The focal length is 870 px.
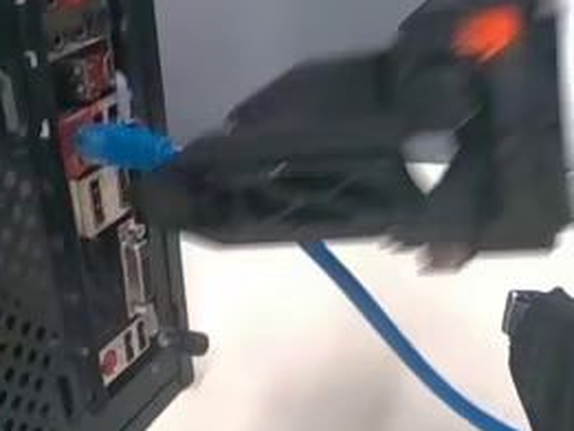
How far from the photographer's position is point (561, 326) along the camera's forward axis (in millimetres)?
96

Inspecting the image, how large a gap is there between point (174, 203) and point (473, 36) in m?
0.09

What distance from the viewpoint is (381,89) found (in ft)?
0.68

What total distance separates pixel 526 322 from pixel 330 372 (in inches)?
10.55

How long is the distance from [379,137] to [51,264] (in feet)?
0.41

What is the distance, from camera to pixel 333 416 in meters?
0.34

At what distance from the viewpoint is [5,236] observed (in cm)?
24.6

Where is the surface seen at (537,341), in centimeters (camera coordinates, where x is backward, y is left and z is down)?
(-10.1, -2.7, 1.4)

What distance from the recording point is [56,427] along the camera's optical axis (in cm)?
28.1

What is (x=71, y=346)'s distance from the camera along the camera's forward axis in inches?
11.16

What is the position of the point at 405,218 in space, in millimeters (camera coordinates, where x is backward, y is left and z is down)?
(-195, -25, 1)

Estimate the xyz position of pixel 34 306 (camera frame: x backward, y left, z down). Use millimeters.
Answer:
(-262, 78, 29)

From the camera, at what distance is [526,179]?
0.614 feet

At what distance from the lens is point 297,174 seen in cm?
20.0

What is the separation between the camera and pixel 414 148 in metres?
0.19
